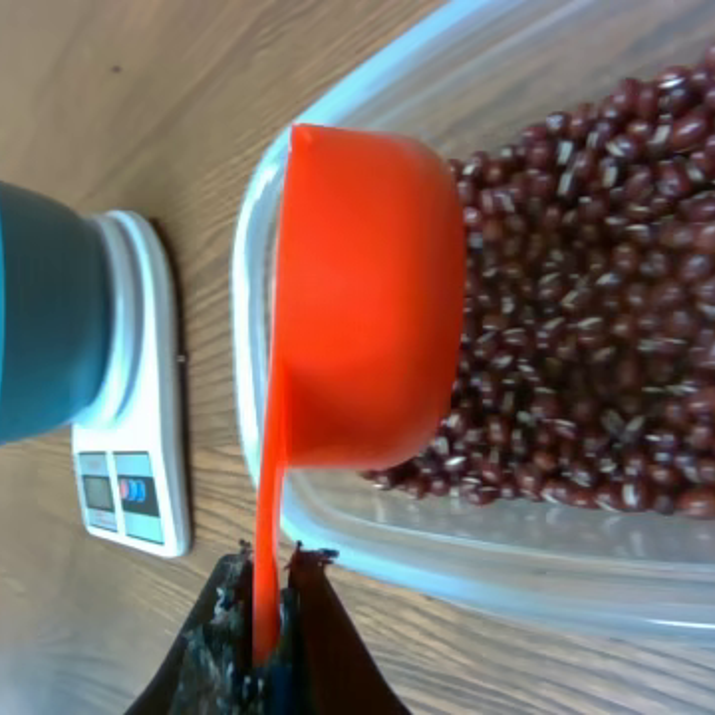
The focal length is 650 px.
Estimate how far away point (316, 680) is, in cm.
5.9
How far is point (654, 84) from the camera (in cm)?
13.1
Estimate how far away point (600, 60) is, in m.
0.134
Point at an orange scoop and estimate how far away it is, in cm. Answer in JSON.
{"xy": [368, 255], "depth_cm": 9.4}
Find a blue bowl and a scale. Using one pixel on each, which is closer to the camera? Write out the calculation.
Blue bowl: at (34, 279), depth ≈ 33.7 cm
Scale: at (126, 429), depth ≈ 40.1 cm
Comparison: 33.7 < 40.1
Closer: blue bowl
